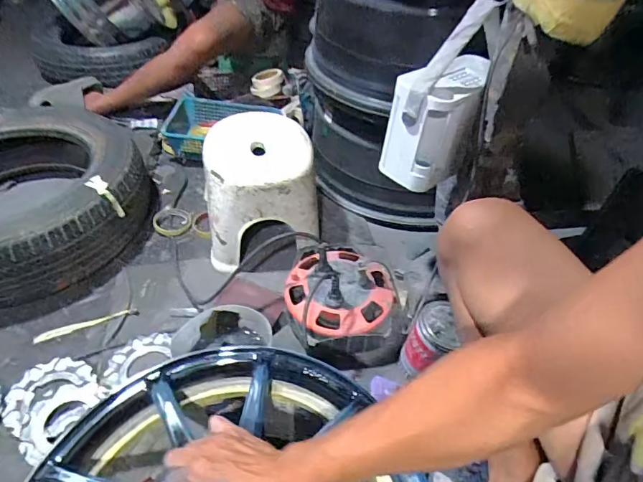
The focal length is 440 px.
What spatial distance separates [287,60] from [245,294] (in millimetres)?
927

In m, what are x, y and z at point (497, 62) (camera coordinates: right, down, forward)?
(0.230, -0.234, 0.571)

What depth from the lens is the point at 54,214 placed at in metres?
0.80

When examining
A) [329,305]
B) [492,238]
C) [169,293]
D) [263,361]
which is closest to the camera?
[492,238]

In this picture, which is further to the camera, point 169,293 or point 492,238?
point 169,293

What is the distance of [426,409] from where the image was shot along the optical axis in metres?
0.36

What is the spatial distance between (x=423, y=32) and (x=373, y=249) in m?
0.46

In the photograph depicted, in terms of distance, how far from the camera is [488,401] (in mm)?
348

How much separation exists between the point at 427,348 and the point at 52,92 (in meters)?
1.22

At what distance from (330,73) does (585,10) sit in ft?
1.76

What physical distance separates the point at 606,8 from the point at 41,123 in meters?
1.13

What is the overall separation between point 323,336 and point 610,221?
1.714 ft

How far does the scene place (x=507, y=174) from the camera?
27.14 inches

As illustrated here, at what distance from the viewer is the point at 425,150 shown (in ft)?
2.16

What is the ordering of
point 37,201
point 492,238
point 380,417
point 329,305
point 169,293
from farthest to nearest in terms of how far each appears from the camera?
point 37,201 > point 169,293 > point 329,305 > point 492,238 > point 380,417

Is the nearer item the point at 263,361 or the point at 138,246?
the point at 263,361

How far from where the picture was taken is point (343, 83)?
895 millimetres

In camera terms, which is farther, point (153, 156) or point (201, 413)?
point (153, 156)

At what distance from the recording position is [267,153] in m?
0.93

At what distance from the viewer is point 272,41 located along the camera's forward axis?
1.38 meters

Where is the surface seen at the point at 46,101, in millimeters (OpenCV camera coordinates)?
(-771, -391, 1225)

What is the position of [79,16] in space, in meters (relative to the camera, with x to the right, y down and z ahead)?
(-0.735, -0.683, 1.326)

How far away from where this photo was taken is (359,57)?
0.85 meters
